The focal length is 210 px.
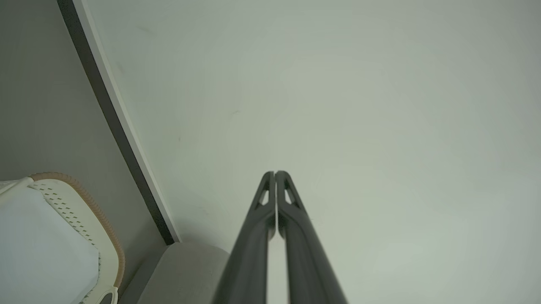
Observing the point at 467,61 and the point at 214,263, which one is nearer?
the point at 467,61

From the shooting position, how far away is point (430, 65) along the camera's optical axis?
0.483 metres

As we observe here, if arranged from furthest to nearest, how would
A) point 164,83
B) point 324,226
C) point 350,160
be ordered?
1. point 324,226
2. point 350,160
3. point 164,83

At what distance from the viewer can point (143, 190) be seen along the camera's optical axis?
0.715 meters

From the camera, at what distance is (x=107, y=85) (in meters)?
0.532

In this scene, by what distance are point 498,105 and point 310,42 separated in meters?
0.528

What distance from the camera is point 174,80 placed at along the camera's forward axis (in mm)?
528

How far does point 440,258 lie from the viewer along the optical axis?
83.4 centimetres

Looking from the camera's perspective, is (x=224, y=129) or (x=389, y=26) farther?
(x=224, y=129)

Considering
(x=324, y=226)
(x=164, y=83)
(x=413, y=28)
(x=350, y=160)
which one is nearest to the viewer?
(x=413, y=28)

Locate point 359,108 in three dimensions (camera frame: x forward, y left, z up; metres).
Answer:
(0.546, -0.233, 0.140)

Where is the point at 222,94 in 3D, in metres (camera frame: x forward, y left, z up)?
(0.541, 0.128, 0.177)

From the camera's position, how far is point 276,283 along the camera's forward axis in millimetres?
951

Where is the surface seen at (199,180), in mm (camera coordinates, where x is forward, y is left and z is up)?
(688, 239, -64)

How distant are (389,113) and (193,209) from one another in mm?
707

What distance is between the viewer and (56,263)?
0.373 meters

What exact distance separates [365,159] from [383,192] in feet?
0.488

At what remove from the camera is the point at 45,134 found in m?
0.423

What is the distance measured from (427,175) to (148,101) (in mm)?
854

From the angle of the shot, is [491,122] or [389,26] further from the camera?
[491,122]

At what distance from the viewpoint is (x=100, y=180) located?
1.857 ft

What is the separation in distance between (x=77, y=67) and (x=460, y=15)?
0.918 metres

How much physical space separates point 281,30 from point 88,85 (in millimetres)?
527
